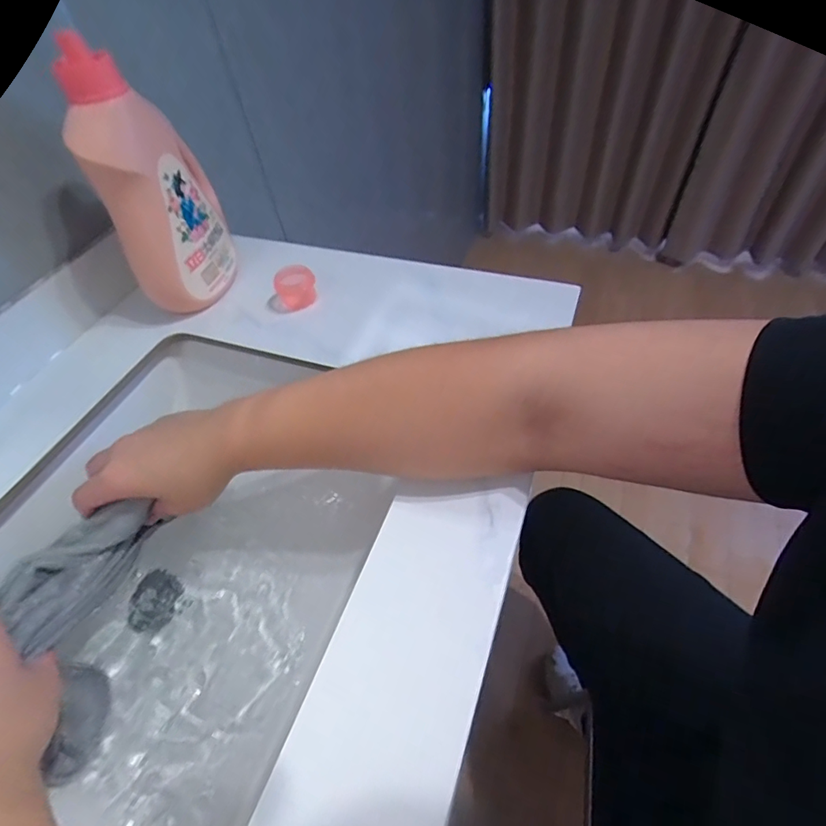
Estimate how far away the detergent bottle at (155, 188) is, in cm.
44.3
